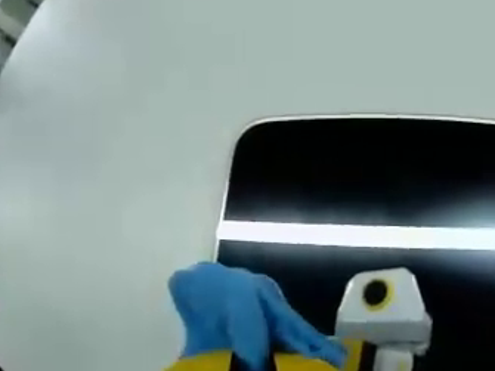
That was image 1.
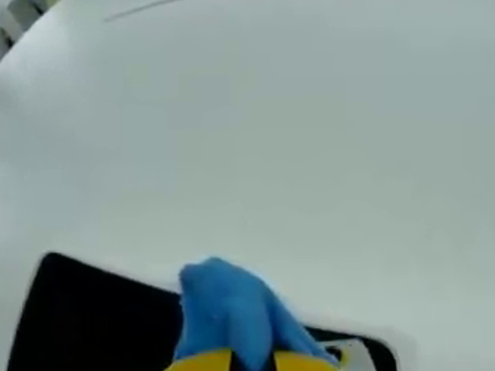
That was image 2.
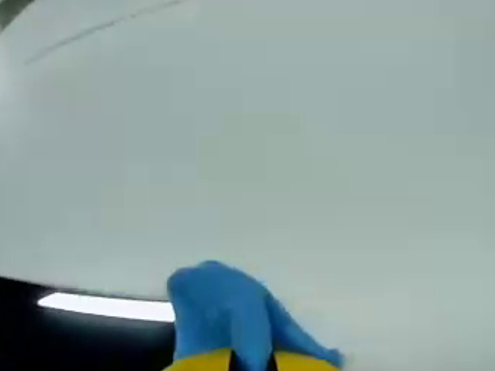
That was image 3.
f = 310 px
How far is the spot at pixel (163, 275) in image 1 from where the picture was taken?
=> 16.5 centimeters
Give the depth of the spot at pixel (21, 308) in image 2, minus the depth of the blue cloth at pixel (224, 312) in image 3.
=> 6.5 centimeters
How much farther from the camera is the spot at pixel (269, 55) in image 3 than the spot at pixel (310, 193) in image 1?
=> 10.0 centimeters
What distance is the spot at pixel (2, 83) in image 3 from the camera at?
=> 39.4 centimeters
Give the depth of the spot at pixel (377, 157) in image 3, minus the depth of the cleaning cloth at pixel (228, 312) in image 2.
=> 6.5 centimeters
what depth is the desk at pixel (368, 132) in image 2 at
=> 18.0 centimeters
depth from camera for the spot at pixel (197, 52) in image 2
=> 27.2 centimeters
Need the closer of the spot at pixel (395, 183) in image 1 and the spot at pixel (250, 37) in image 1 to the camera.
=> the spot at pixel (395, 183) in image 1
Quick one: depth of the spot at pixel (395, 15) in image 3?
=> 25.3 centimeters
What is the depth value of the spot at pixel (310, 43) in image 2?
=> 23.9 centimeters
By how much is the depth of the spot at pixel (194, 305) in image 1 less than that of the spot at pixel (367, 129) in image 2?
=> 6.6 centimeters
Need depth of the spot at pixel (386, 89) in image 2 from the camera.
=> 19.5 centimeters
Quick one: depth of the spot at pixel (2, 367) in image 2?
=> 15.3 centimeters
